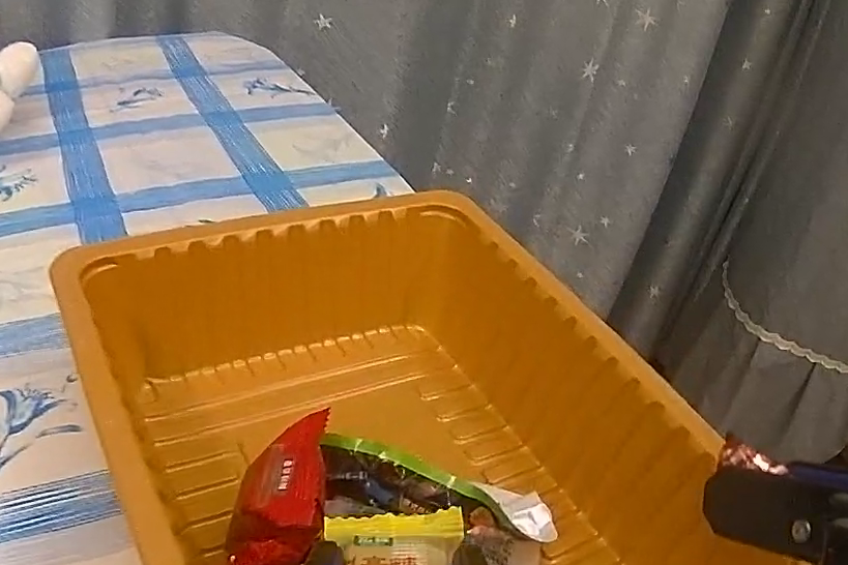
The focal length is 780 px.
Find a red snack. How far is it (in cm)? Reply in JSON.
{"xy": [275, 524], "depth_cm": 24.2}
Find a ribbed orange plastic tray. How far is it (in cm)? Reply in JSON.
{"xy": [402, 314], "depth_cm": 39.7}
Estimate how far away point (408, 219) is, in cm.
37.6
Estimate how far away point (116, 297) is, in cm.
31.1
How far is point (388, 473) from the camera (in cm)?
28.6
